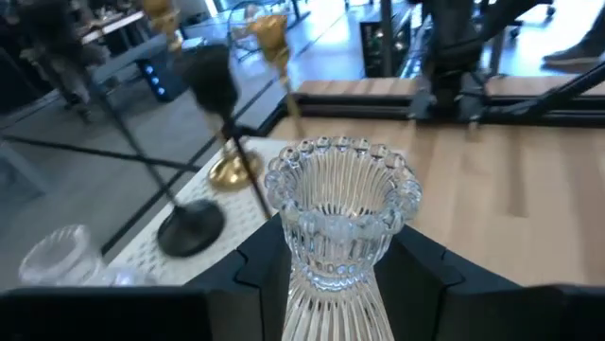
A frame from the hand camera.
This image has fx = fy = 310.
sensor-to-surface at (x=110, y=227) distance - 205.7 centimetres
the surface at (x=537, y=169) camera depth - 47.0 centimetres
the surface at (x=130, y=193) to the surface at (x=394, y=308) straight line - 262.0 centimetres
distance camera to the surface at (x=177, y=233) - 28.7 centimetres
